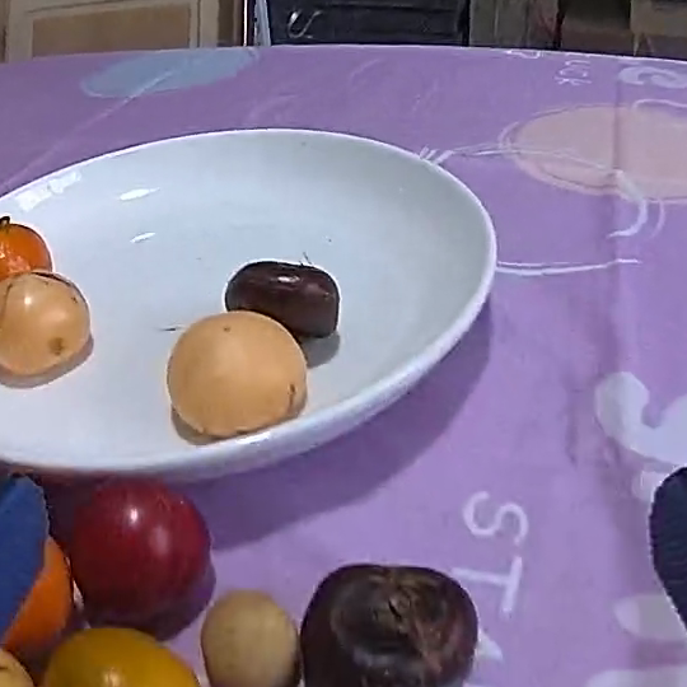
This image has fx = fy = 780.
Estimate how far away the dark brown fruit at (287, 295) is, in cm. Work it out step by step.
Physical size ≈ 4.0 cm
Opposite edges: (236, 272), (338, 318)
Size in the image = √((338 - 236)² + (318 - 272)²) = 112 px
Distance from the camera = focal length · physical size / size in the image = 780 · 4.0 / 112 = 27.9 cm
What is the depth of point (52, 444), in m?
0.260
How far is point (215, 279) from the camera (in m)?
0.349
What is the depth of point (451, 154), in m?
0.471
